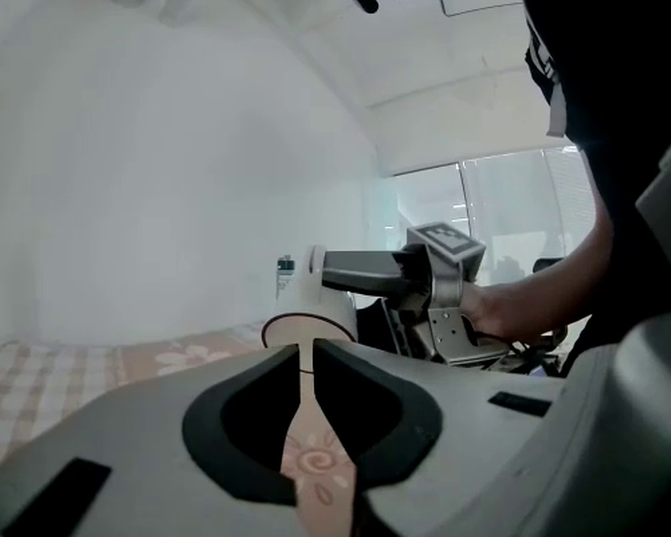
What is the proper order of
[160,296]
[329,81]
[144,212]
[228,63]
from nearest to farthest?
[144,212]
[160,296]
[228,63]
[329,81]

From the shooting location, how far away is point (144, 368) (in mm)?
292

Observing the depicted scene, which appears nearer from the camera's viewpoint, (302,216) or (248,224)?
(248,224)

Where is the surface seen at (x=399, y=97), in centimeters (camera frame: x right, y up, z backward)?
(94.1, 226.6, -212.8)

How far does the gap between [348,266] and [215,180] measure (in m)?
0.644

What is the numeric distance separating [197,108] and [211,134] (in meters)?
0.112

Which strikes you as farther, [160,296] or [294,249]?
[294,249]

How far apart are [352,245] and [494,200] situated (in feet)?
7.644

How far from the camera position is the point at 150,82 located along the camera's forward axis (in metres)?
0.303

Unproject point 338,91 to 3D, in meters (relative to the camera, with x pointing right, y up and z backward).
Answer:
(0.074, 1.556, -1.397)

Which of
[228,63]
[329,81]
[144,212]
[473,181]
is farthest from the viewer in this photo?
[473,181]

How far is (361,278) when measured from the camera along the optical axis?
0.523 ft

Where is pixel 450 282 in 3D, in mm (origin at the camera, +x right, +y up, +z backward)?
(92, -13, -156)

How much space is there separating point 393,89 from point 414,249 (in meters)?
2.978

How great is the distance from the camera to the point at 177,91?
38.5cm

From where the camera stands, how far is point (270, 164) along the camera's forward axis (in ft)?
2.539

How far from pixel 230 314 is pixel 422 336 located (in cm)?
66.0

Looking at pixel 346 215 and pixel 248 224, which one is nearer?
pixel 248 224

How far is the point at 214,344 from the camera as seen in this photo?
486 millimetres

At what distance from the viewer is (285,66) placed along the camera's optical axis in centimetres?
81.2

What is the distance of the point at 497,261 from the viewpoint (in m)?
2.576

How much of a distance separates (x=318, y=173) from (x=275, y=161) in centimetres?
35.6

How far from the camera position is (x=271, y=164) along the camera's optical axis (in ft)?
2.566
